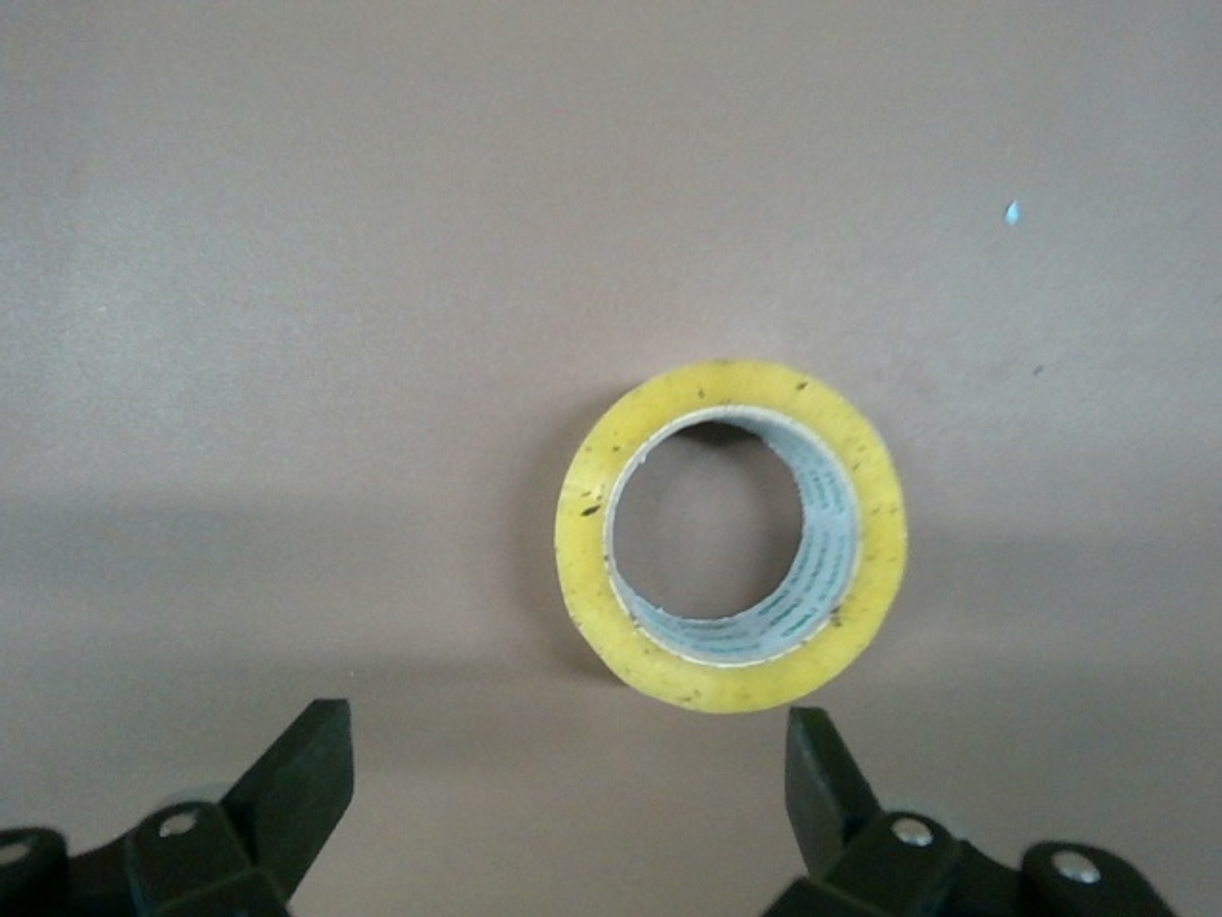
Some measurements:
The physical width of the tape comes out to 108 mm.
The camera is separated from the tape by 229 mm.
